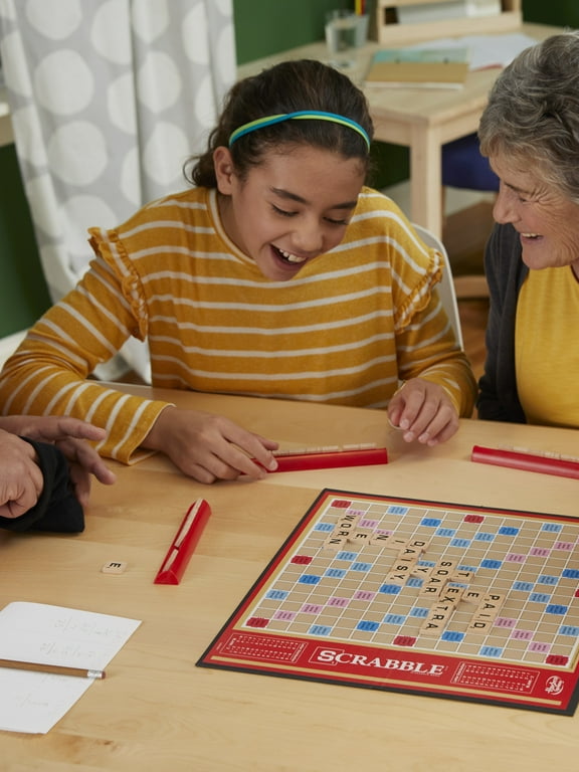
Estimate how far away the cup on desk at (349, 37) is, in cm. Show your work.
Endpoints: (345, 10), (345, 70)
Actual size ≈ 14.1 cm
Size in the image = 70 − 10 = 60 px
Focal length ≈ 2060 px
Distance from the camera = focal length × actual size ÷ size in the image = 2060 × 14.1 ÷ 60 = 484.1 cm
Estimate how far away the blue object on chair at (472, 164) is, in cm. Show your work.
Endpoints: (473, 133), (473, 190)
Actual size ≈ 12.8 cm
Size in the image = 190 − 133 = 57 px
Distance from the camera = focal length × actual size ÷ size in the image = 2060 × 12.8 ÷ 57 = 462.6 cm
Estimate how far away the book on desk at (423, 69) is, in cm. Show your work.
Endpoints: (368, 67), (468, 67)
Actual size ≈ 22.2 cm
Size in the image = 468 − 368 = 100 px
Distance from the camera = focal length × actual size ÷ size in the image = 2060 × 22.2 ÷ 100 = 457.3 cm
